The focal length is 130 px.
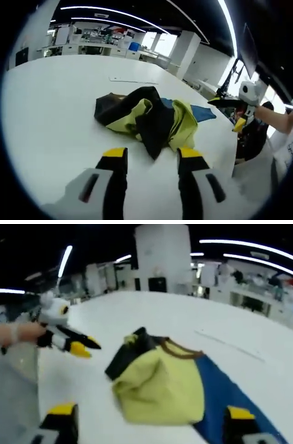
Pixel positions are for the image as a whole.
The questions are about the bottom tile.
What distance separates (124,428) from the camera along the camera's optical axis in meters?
0.174

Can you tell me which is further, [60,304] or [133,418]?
[60,304]

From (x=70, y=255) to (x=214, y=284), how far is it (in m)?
4.900

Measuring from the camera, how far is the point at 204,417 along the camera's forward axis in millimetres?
167

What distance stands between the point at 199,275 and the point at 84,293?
15.395ft

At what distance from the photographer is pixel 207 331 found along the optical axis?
1.514ft

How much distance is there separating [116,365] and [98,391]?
7.6 centimetres

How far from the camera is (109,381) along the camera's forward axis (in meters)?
0.280

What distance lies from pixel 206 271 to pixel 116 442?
2.616 metres

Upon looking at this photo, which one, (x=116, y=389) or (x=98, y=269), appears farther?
(x=98, y=269)

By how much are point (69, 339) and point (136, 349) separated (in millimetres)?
156

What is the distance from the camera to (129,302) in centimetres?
106.9

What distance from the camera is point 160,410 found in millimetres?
192

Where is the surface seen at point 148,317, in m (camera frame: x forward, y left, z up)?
(0.656, -0.013, 0.085)

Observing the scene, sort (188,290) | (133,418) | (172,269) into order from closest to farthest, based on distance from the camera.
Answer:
(133,418) < (172,269) < (188,290)

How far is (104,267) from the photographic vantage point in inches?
198.38

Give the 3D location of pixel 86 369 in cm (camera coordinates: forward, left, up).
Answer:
(32.8, 17.6, -9.8)

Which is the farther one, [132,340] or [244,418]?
[132,340]

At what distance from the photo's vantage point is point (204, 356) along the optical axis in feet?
1.052

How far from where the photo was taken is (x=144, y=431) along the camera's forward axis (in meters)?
0.166

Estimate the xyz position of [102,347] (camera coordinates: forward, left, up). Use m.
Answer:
(0.424, 0.155, -0.047)

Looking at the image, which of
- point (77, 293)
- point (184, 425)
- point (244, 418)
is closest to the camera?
point (244, 418)

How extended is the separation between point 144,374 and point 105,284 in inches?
235.90
